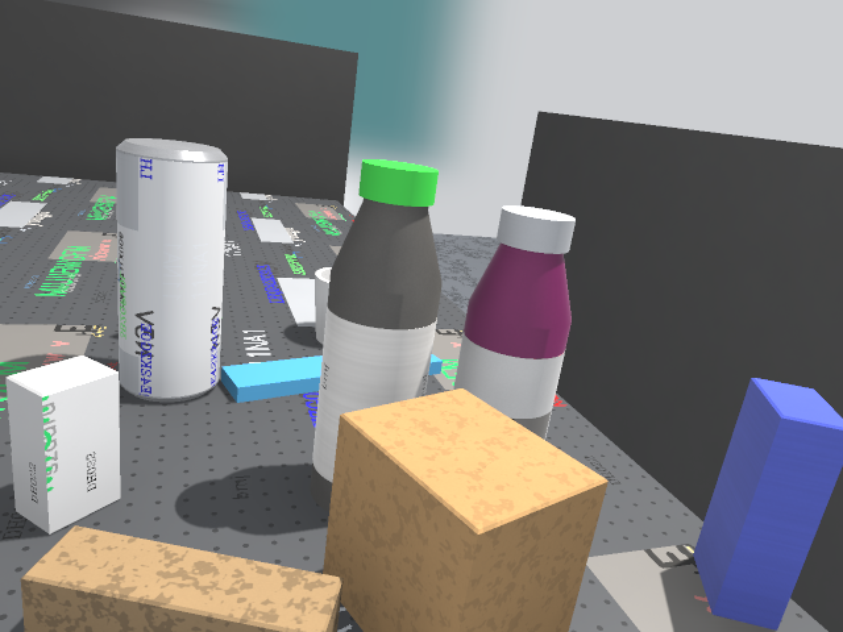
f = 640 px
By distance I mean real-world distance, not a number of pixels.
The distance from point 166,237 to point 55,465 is 12.3 centimeters.
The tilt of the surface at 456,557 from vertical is 0°.
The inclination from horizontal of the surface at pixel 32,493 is 90°.
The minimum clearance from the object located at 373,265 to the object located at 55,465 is 7.8 centimeters.
